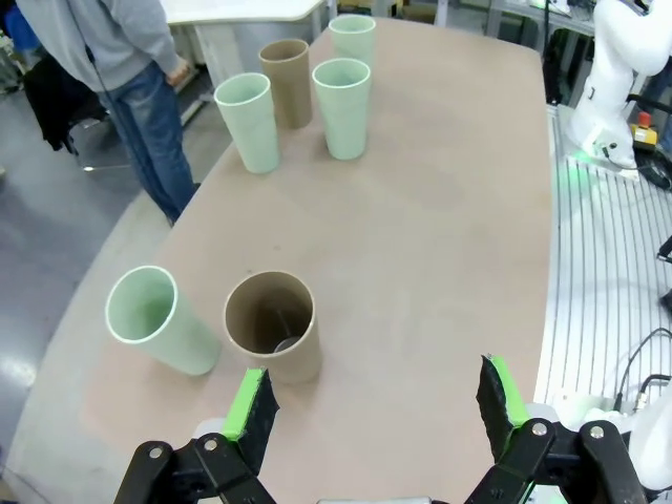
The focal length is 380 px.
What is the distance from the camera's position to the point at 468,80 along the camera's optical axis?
2.561ft

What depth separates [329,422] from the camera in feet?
1.42

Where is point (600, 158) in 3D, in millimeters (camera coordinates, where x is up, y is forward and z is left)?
(266, 813, -692)

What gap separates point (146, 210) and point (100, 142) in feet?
3.09

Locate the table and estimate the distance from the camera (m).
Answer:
(441, 263), 0.538 m

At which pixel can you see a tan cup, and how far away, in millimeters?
[272,338], 455 millimeters

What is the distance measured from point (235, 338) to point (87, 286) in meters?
1.72

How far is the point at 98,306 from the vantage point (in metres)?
1.56

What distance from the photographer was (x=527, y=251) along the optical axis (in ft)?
1.76

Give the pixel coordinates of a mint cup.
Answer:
(158, 320)

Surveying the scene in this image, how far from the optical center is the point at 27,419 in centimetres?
127.2

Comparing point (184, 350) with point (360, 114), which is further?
point (360, 114)

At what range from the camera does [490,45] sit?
0.88 meters

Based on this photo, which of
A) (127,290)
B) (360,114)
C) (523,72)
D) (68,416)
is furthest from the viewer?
(68,416)

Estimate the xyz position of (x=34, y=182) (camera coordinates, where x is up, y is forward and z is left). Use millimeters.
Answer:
(558, 2105, 2203)

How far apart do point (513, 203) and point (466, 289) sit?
0.629ft

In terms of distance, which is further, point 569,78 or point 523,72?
point 569,78

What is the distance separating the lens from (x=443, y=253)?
0.55 m

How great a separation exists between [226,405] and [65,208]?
218.1cm

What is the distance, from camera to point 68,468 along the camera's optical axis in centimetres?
116.4
